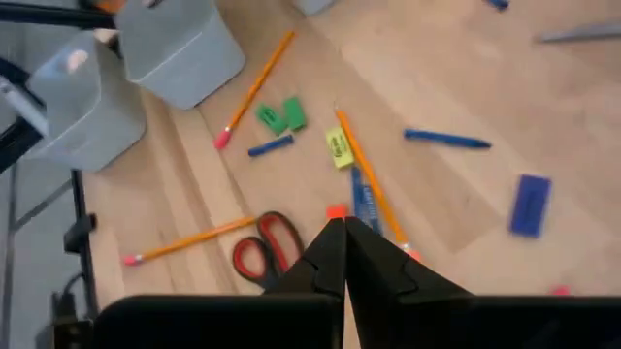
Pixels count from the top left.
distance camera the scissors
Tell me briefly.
Somewhere near 304 mm.
